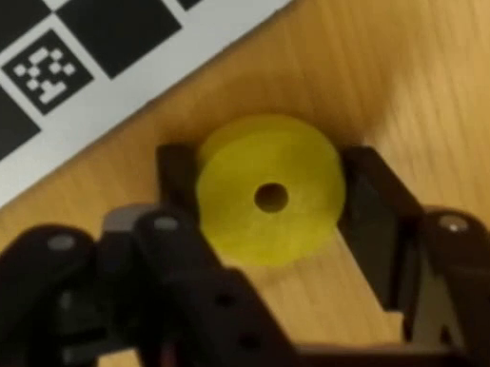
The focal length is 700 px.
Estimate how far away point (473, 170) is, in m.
0.173
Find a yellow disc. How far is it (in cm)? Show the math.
Location: (272, 183)
Endpoints: (270, 115), (270, 264)
Size in pixels = 264 - 115 = 149 px
Real size ≈ 3.5 cm
Depth = focal length * real size / size in pixels = 700 * 3.5 / 149 = 16.4 cm
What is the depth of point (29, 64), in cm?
15.3
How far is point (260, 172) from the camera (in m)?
0.155
